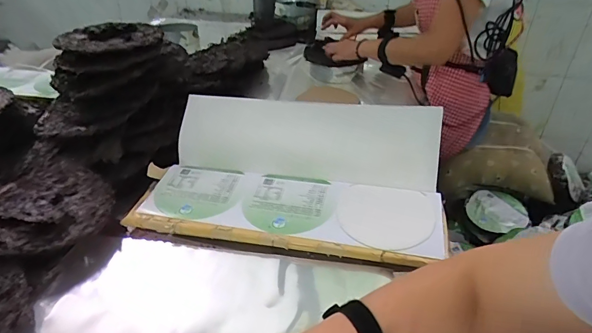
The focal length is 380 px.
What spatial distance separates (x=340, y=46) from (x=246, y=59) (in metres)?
0.295

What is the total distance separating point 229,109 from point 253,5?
1.667 m

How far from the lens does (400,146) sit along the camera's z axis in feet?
2.394

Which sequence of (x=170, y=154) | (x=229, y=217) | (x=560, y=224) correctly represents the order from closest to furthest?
(x=229, y=217) < (x=170, y=154) < (x=560, y=224)

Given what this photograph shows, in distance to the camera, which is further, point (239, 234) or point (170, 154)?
point (170, 154)

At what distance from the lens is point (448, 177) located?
3.780 ft

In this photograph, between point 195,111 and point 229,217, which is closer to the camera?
point 229,217

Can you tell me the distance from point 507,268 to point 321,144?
0.473 meters

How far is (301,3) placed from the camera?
2.093 meters

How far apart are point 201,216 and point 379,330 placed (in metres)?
0.401

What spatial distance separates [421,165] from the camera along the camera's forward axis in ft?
2.379

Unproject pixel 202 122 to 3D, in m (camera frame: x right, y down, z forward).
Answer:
(-0.188, -0.088, 0.778)

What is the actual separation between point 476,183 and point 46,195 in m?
1.076

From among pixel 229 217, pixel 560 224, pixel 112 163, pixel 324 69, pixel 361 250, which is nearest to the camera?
pixel 361 250

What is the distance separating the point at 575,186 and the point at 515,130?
27.0 cm

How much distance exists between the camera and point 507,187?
1.119m

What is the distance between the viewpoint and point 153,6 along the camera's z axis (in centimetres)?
254.6

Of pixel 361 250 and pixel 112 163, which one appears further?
pixel 112 163

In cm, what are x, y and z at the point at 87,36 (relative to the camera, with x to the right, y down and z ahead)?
(-42.8, -26.8, 80.4)

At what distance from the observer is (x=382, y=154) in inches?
28.98

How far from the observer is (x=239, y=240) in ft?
1.989

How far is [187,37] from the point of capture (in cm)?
170.2

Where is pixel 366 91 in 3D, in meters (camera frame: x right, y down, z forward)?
(0.219, -0.231, 1.185)
